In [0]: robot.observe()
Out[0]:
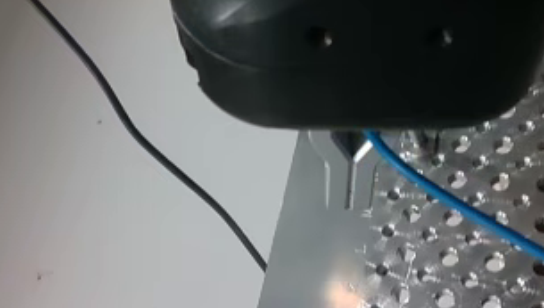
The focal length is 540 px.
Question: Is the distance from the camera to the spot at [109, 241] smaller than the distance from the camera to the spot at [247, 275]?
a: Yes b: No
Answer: b

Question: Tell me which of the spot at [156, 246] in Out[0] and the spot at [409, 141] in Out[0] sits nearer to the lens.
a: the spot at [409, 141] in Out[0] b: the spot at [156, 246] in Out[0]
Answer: a

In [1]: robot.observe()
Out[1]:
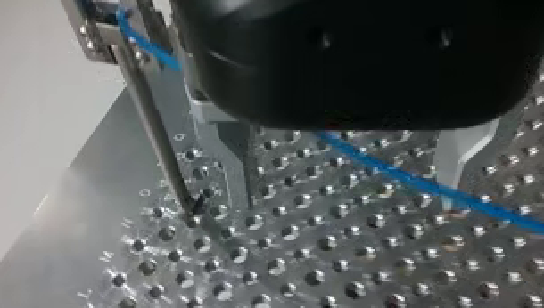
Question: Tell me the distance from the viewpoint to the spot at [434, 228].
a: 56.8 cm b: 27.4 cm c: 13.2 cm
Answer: b

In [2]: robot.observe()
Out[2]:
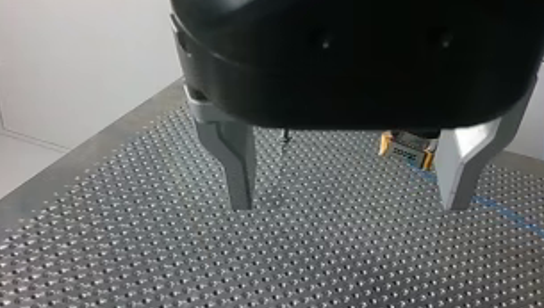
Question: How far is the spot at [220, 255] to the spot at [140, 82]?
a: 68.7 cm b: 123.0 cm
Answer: b

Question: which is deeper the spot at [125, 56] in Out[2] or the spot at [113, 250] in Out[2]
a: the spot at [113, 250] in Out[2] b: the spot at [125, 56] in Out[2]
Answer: b

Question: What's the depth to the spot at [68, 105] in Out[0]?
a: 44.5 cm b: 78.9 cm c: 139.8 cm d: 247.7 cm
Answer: c

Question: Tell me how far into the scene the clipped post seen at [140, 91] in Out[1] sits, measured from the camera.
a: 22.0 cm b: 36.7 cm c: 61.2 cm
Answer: a

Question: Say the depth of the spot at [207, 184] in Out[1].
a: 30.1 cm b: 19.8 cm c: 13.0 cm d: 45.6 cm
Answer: a

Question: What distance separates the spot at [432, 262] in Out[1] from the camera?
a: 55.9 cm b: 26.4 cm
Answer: b

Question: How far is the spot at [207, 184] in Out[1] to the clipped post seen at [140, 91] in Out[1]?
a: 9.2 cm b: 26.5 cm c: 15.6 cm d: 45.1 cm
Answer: a

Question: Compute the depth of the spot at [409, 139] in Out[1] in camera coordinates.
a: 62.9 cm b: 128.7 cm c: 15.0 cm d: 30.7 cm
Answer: d

